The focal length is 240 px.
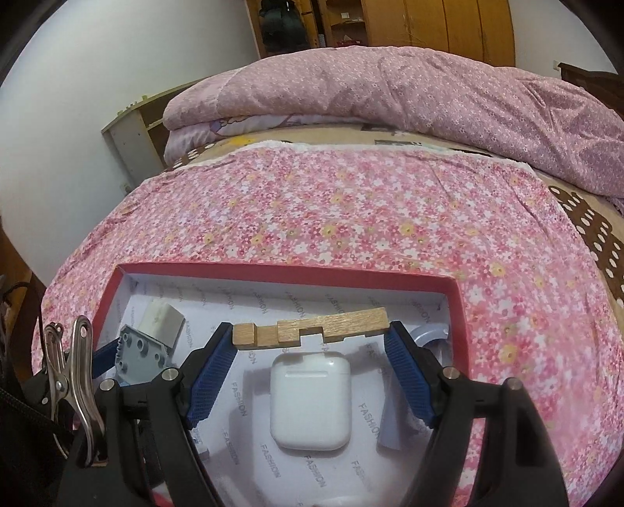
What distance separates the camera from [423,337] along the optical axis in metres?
0.12

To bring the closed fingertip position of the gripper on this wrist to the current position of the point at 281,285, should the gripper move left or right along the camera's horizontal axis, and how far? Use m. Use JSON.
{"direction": "left", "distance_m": 0.021}

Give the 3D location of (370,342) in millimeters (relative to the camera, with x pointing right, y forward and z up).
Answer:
(35, 135, -48)

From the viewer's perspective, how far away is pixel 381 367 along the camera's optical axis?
12.5 cm

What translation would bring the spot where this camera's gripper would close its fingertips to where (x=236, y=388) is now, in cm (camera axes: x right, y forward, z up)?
(-4.9, 0.2, -4.3)

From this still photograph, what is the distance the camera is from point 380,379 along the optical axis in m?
0.12

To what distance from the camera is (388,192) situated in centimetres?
25.1

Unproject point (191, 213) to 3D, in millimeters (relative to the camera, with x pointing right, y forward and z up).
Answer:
(-156, 280, 63)

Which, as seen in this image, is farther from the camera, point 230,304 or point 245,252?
point 245,252

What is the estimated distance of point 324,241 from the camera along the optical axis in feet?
0.66

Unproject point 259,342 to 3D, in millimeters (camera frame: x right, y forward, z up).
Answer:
(-25, 110, -39)

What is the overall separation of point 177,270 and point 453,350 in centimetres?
19.2

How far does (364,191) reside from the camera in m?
0.26

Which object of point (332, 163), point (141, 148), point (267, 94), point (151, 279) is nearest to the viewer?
point (151, 279)

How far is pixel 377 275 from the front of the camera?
0.13 meters

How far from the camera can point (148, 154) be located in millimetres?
1020

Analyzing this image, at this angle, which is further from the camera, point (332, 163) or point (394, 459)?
point (332, 163)

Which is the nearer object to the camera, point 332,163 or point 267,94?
point 332,163

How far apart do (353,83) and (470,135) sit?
266mm

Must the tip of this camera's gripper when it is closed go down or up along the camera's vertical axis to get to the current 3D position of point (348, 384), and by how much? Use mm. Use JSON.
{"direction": "down", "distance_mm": 25}

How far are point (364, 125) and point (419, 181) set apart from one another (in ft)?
0.98

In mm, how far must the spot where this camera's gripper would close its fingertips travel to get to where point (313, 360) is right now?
19

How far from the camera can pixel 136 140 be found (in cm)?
94.8

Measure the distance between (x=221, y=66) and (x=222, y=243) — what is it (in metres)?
2.60

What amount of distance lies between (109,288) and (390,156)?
0.39m

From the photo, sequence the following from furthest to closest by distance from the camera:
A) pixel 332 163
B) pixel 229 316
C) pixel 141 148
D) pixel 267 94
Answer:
pixel 141 148 > pixel 267 94 > pixel 332 163 > pixel 229 316

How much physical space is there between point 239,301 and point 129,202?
14.66 inches
